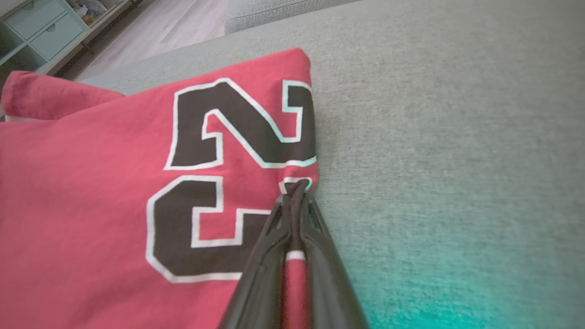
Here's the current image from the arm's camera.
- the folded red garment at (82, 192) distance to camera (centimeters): 10.0
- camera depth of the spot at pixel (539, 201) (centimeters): 7.9
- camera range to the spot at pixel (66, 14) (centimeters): 150.1
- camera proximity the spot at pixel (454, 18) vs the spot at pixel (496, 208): spot at pixel (496, 208)
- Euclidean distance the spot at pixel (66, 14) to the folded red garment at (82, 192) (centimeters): 240.9
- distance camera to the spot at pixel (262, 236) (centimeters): 8.0
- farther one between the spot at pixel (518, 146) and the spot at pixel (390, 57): spot at pixel (390, 57)
